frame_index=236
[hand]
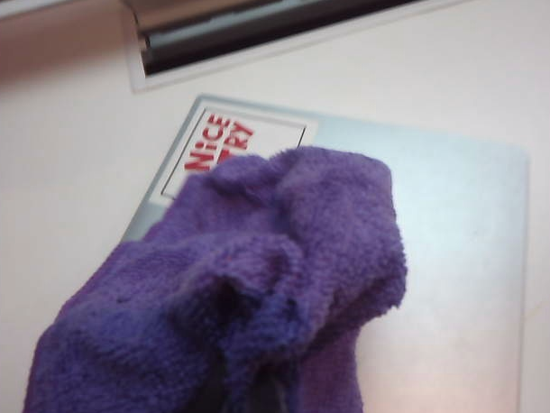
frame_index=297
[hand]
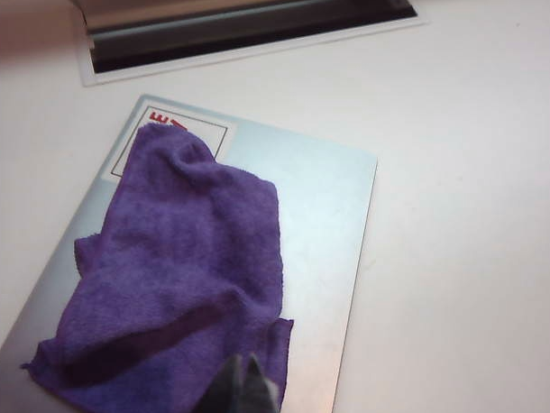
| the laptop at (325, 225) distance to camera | 34.1 cm. |
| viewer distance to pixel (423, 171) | 40.2 cm. |
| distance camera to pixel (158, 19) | 47.9 cm. |
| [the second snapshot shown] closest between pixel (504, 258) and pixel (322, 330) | Pixel (322, 330). |
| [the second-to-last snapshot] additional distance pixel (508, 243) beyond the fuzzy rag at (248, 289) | 14.1 cm. |
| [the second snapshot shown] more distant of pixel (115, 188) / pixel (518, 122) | Pixel (518, 122). |
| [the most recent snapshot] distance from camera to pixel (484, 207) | 38.7 cm. |
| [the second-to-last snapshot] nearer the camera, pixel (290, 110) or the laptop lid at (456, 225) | The laptop lid at (456, 225). |
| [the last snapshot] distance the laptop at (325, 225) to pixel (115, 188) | 17.2 cm. |
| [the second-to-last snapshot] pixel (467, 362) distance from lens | 20.1 cm. |
